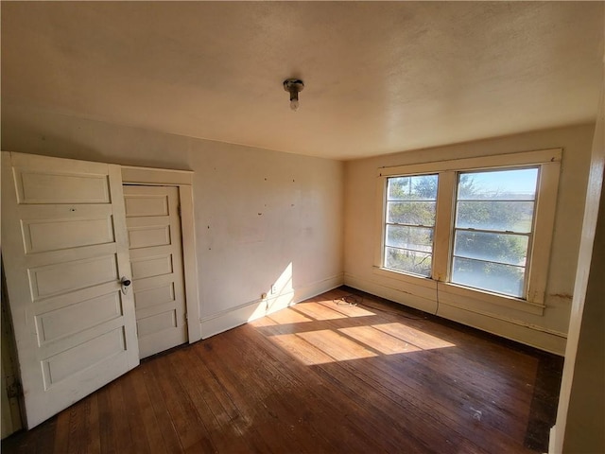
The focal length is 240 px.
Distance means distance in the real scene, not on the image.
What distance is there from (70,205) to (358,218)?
3.87 metres

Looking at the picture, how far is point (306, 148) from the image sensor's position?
3.48 meters

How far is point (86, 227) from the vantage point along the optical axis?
6.70 ft

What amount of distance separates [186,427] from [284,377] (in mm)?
864

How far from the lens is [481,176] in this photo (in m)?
3.04

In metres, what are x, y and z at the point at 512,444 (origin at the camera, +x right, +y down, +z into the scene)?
(1.48, 1.53, 1.68)

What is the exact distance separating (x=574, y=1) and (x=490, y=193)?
2535mm

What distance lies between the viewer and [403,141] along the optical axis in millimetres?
3021

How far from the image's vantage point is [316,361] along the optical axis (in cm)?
255

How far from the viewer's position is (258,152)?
3324 millimetres

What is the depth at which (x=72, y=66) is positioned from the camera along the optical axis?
132 cm

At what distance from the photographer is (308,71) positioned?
53.7 inches

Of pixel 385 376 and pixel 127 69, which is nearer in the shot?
pixel 127 69

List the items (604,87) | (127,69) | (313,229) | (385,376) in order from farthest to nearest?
(313,229), (385,376), (127,69), (604,87)

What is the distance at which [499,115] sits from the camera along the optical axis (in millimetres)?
2115

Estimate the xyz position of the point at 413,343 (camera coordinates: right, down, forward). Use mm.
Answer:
(1325, 1393, 2846)

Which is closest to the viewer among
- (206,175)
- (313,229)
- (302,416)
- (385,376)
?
(302,416)

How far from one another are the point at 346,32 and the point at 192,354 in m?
3.14

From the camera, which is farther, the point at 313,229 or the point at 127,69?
the point at 313,229

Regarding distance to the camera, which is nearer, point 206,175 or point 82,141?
point 82,141

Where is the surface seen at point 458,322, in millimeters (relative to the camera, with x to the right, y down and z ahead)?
(2171, 1318, 3311)

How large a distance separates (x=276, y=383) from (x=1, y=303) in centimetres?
217

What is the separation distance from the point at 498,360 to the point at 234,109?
361 centimetres
